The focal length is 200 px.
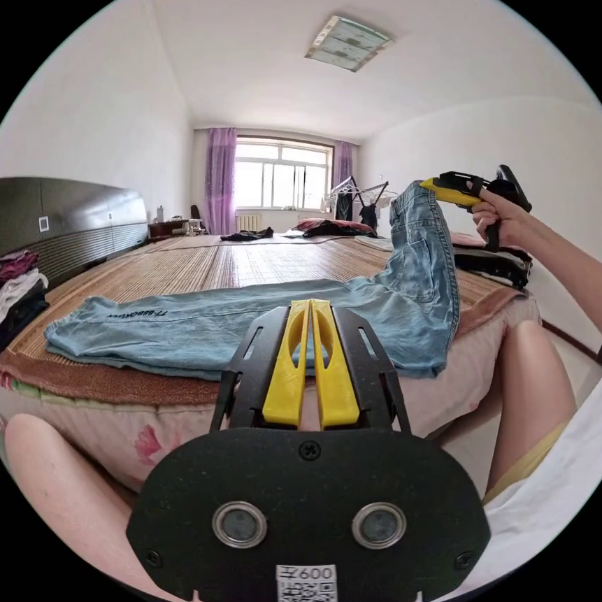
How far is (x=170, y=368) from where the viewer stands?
347 mm

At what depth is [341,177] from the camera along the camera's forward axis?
534.9 cm

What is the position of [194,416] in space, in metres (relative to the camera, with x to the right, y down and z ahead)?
(-0.189, 0.201, 0.288)

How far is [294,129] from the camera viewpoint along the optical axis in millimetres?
4391

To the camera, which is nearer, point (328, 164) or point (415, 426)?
point (415, 426)

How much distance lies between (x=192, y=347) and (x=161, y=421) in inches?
7.34

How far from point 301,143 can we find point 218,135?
7.833 ft

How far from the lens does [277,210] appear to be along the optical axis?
17.858 feet

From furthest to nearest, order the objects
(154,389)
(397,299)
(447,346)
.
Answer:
(397,299)
(447,346)
(154,389)

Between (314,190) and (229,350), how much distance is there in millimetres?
6258

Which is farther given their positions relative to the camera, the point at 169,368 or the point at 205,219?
the point at 205,219

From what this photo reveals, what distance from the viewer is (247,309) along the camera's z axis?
0.596m

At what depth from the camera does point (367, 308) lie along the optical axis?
65.4 centimetres

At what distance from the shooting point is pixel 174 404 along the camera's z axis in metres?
0.293

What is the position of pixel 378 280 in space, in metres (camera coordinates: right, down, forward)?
(0.351, -0.093, 0.864)

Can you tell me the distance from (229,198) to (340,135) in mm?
3739

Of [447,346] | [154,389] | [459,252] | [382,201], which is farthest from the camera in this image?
[382,201]

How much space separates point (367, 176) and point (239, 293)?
6040 millimetres

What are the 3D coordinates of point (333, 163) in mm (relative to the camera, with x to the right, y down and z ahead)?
(941, -4195, 5212)

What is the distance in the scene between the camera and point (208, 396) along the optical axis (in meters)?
0.321

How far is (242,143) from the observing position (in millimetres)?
4411

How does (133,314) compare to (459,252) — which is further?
(459,252)

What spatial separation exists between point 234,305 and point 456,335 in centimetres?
71.3
